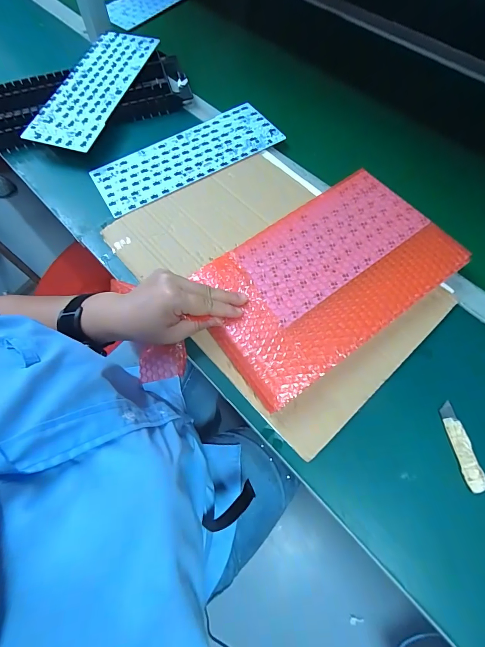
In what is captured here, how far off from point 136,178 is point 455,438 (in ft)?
1.81

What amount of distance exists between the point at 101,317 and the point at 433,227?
43.7cm

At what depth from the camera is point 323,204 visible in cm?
45.6

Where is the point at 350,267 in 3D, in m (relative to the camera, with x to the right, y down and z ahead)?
(0.133, -0.071, 0.417)

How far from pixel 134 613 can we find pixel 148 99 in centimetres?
66.5

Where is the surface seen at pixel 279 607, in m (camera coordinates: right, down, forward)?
(0.099, 0.776, 0.951)

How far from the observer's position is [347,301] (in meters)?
0.40

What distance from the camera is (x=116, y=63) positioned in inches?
22.68

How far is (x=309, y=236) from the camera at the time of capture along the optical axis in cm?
43.3

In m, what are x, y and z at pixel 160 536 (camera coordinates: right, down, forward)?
(-0.056, 0.142, 0.224)

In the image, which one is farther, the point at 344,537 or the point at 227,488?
the point at 344,537

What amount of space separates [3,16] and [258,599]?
1.72m

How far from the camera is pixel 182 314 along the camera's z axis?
35.6cm

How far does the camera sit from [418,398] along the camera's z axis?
0.39m

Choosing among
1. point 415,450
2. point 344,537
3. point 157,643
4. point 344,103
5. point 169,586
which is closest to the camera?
point 157,643

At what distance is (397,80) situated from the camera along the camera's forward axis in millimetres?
652

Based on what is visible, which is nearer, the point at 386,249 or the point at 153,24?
the point at 386,249

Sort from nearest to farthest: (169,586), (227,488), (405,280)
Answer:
(169,586)
(405,280)
(227,488)

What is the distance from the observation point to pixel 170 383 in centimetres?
63.0

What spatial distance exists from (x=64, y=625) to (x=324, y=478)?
26.4 cm

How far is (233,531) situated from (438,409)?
345 millimetres

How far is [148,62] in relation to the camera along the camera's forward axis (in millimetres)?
592

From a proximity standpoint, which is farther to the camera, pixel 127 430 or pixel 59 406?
pixel 127 430
